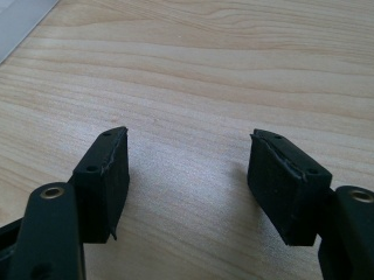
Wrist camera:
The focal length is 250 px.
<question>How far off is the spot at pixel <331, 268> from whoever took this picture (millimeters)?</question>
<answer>~65 mm</answer>
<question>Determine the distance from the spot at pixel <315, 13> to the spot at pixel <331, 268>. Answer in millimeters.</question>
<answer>~165 mm</answer>
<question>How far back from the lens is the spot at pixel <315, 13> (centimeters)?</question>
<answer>~17.3 cm</answer>
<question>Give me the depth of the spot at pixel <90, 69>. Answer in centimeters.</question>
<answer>~13.7 cm</answer>
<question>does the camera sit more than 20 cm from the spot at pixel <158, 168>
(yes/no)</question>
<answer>no</answer>
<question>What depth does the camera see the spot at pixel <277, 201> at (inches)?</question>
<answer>~3.0 in</answer>
